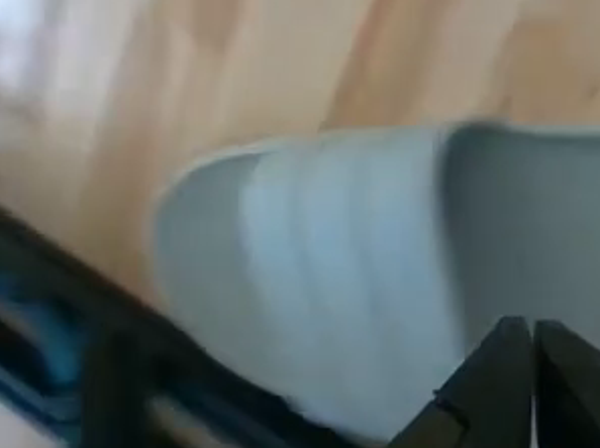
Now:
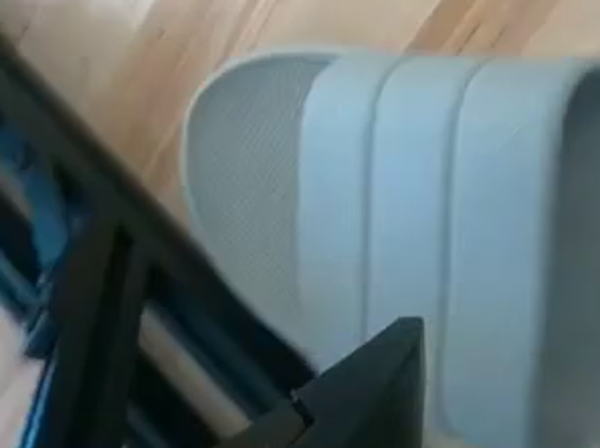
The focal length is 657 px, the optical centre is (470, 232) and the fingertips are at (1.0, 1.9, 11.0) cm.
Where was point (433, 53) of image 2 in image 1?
[342, 125]
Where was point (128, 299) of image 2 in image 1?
[140, 394]
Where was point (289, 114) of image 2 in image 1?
[237, 204]
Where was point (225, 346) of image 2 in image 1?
[231, 415]
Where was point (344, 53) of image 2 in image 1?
[269, 148]
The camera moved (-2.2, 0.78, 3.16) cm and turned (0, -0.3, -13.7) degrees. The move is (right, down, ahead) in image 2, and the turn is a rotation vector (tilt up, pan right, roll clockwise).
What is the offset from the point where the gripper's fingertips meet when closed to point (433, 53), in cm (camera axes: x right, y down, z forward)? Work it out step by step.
In image 1: (342, 125)
Lens distortion: small
With the camera's turn undone = (342, 125) rotated by (0, 0.3, 13.7) degrees = (374, 98)
Disparity in x = 374 - 433 = -59 px
Pixels from centre = 374 - 470 = -96 px
Depth = (focal length * move right - pixels from centre * move ahead) / disparity = (657 * (-2.2) - (-96) * 3.16) / (-59) = (-1445.4 - (-303.36)) / (-59) = -1142.04 / (-59) = 19.4 cm
Right of the camera = (x - centre x) * depth / focal length = (433 - 470) * 19.4 / 657 = -1.1 cm
Down from the camera = (y - centre y) * depth / focal length = (53 - 232) * 19.4 / 657 = -5.3 cm
From the fingertips = (right, down, depth) - fingertips = (-1.1, -5.3, 19.4) - (1.0, 1.9, 11.0) = (-2.1, -7.2, 8.4) cm
Between the fingers? no
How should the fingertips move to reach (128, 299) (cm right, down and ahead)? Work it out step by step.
In image 1: (140, 394)
Lens distortion: small, but the shift is too small to rely on once the turn is undone
Depth ≈ 22.3 cm
Right of the camera = (x - centre x) * depth / focal length = (128 - 470) * 22.3 / 657 = -11.6 cm
Down from the camera = (y - centre y) * depth / focal length = (299 - 232) * 22.3 / 657 = 2.3 cm
From the fingertips = (right, down, depth) - fingertips = (-11.6, 2.3, 22.3) - (1.0, 1.9, 11.0) = (-12.6, 0.4, 11.3) cm
Between the fingers? no
